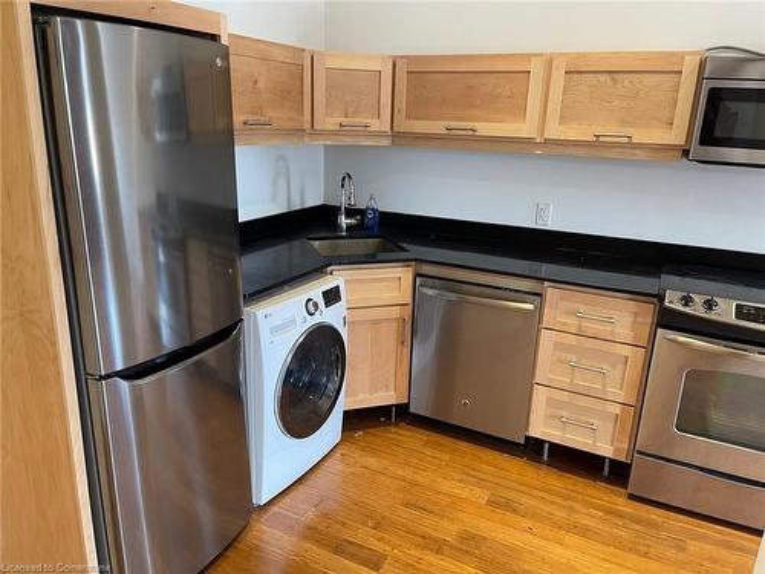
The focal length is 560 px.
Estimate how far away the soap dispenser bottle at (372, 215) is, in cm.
308.2
